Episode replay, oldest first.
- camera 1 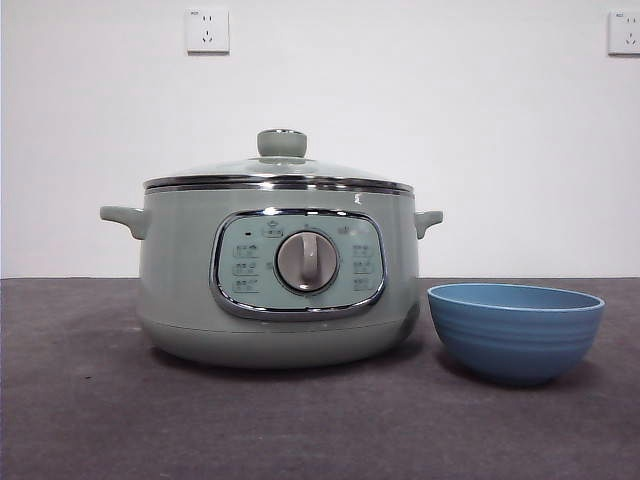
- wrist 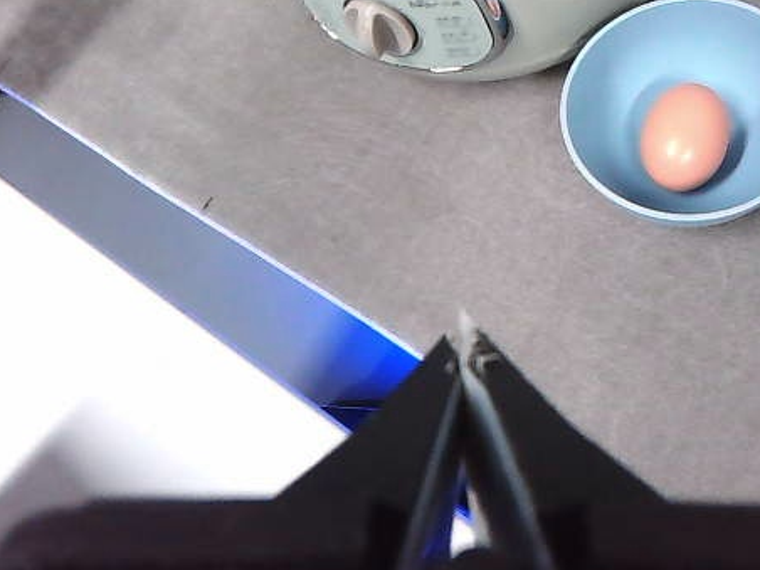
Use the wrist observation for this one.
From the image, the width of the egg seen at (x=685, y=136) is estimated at 4 centimetres.
